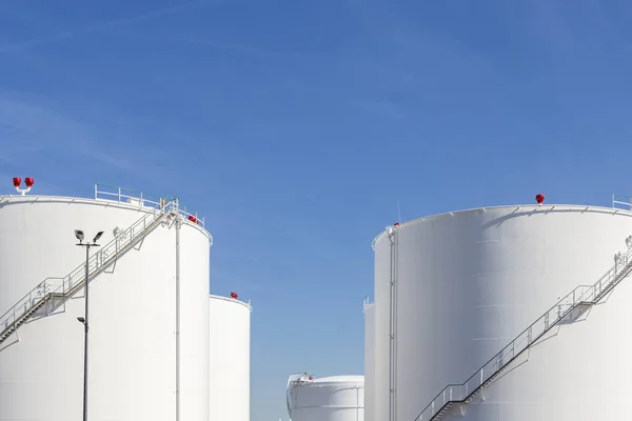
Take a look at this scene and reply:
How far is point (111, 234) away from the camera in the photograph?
126 ft

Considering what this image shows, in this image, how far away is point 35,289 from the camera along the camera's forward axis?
120ft

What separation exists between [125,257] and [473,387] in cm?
1486

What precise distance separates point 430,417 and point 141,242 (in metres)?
14.0

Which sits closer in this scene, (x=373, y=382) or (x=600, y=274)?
(x=600, y=274)

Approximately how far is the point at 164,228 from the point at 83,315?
221 inches

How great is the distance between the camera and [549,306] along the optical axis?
131 ft

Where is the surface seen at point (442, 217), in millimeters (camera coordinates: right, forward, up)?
(5414, 42438, -292)

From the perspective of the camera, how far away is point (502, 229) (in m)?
40.8

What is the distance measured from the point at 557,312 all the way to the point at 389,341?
8750 millimetres

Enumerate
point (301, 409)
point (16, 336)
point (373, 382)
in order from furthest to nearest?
point (301, 409)
point (373, 382)
point (16, 336)

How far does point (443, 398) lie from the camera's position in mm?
41062

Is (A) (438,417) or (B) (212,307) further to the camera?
(B) (212,307)

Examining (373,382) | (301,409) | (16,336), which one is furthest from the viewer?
(301,409)

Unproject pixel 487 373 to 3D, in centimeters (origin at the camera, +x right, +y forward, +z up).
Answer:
(689, 4006, -655)

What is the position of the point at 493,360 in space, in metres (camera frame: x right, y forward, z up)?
(7.14, 40.03, -6.04)

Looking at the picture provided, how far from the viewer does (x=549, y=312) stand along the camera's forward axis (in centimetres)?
3975

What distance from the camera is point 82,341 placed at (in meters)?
36.8

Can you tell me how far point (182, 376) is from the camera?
40.9 meters

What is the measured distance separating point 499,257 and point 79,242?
658 inches

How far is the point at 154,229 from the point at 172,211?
1.56 metres

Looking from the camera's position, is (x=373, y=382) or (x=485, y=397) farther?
(x=373, y=382)

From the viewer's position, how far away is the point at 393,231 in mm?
45594
